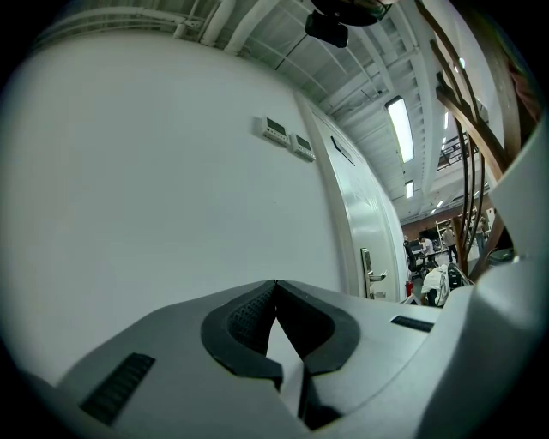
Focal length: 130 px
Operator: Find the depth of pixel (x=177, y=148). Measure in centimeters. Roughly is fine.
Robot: 17
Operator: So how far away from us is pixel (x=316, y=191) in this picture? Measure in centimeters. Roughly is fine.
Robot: 37
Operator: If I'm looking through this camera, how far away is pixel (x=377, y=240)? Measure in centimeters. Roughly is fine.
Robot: 70
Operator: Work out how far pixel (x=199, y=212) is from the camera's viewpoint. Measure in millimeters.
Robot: 164
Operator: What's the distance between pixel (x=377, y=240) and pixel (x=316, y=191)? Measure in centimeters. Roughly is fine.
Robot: 67
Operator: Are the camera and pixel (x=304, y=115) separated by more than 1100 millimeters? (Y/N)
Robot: N
